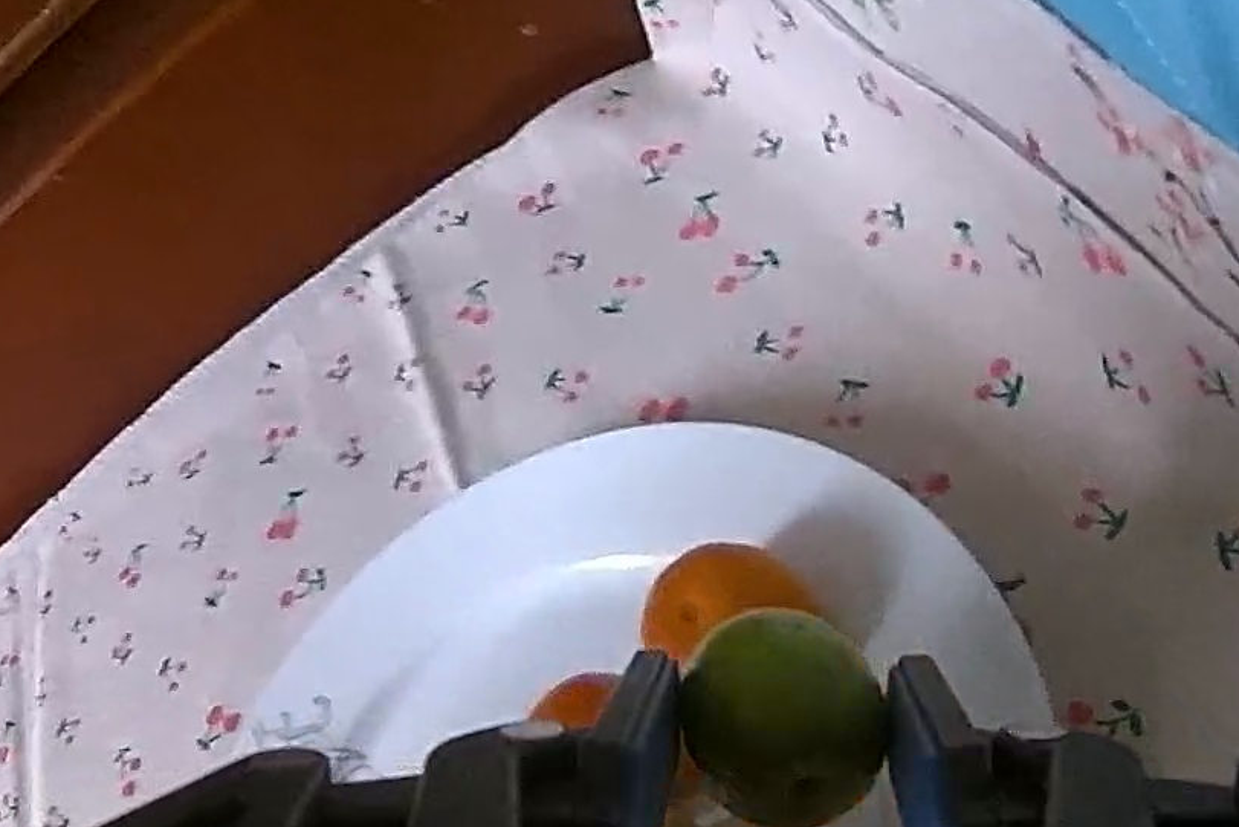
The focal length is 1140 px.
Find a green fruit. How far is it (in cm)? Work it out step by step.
Pixel: (778, 693)
Edges: (727, 623), (841, 814)
Apparent size = sqrt((841 - 727)^2 + (814 - 623)^2) = 222 px
Real size ≈ 2.7 cm
Distance from the camera = focal length * real size / apparent size = 1140 * 2.7 / 222 = 13.9 cm
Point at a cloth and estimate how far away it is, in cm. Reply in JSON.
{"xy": [871, 210], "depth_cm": 28.5}
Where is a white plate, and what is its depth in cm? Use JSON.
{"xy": [515, 589], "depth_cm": 25.9}
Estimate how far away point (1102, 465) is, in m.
0.219
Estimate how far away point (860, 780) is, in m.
0.130
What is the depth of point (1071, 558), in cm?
21.1
